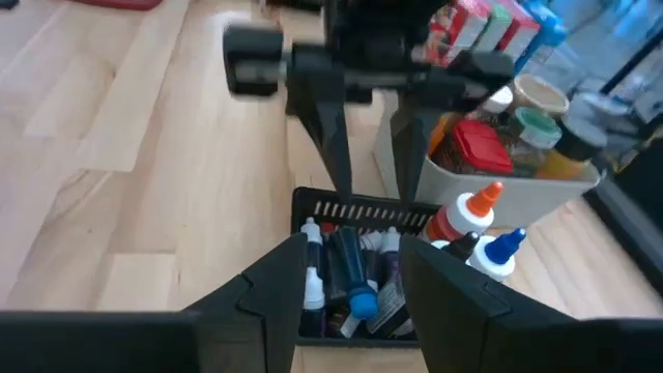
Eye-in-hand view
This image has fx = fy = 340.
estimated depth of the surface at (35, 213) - 0.24 metres.
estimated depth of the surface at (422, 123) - 0.21 metres.
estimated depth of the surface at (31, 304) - 0.21 metres.
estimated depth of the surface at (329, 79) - 0.19 metres.
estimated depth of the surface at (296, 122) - 0.39 metres.
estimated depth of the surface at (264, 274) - 0.07 metres.
